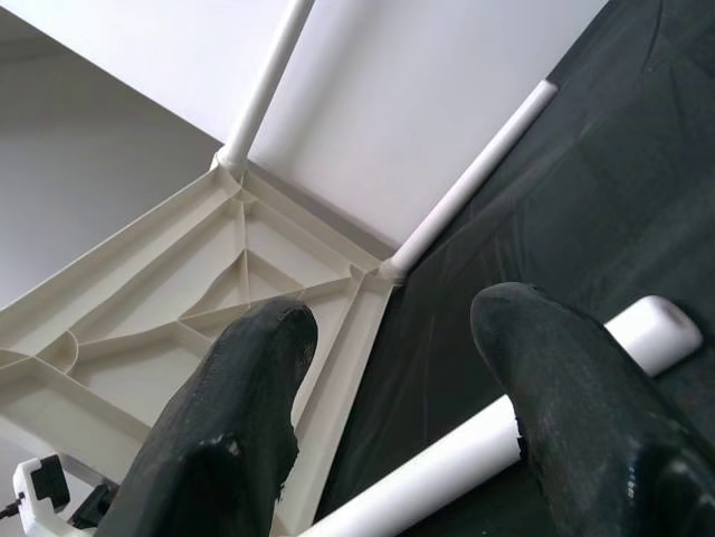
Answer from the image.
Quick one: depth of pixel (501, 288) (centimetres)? 9.6
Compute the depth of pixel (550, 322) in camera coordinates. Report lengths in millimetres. 77
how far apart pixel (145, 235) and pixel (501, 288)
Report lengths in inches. 24.1
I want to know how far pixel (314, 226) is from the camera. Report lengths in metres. 0.832
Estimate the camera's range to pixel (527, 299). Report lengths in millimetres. 86
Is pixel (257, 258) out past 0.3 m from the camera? Yep.
